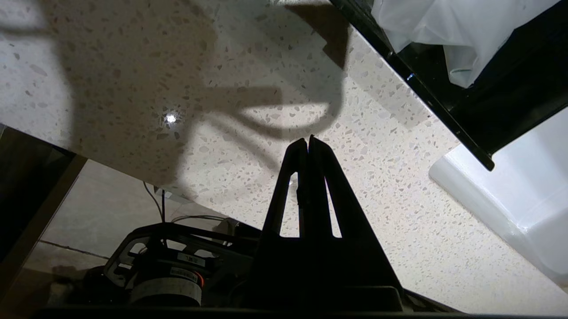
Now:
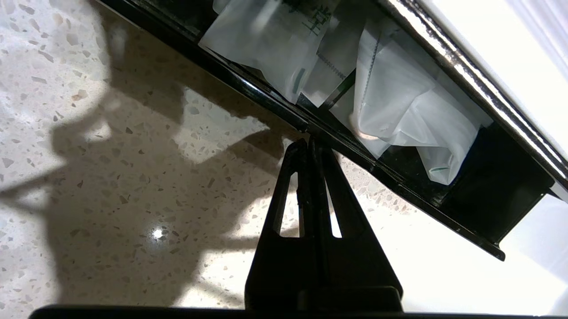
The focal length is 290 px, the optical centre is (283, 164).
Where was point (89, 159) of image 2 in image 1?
out of view
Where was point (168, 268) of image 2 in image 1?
[249, 41]
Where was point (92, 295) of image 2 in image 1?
[165, 58]
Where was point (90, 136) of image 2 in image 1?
out of view
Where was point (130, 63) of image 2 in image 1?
out of view
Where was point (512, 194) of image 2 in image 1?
moved
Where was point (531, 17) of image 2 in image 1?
out of view
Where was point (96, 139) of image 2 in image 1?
out of view
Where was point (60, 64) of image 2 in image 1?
out of view
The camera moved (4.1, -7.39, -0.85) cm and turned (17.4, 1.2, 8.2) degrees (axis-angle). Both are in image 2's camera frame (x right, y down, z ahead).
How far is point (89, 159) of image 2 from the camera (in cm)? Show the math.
In image 1: out of view, so can't triangulate
Depth: about 13.7 cm
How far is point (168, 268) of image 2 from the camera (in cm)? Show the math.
In image 1: (249, 41)
Lens distortion: small
With the camera's turn undone = (249, 41) rotated by (-17.4, -1.2, -8.2) degrees = (236, 141)
Parallax in y = 141 - 268 = -127 px
Pixels from centre = 141 - 164 = -23 px
Depth = (focal length * move down - pixels from centre * move ahead) / parallax = (290 * (-7.39) - (-23) * (-0.85)) / (-127) = (-2143.1 - 19.55) / (-127) = -2162.65 / (-127) = 17.0 cm
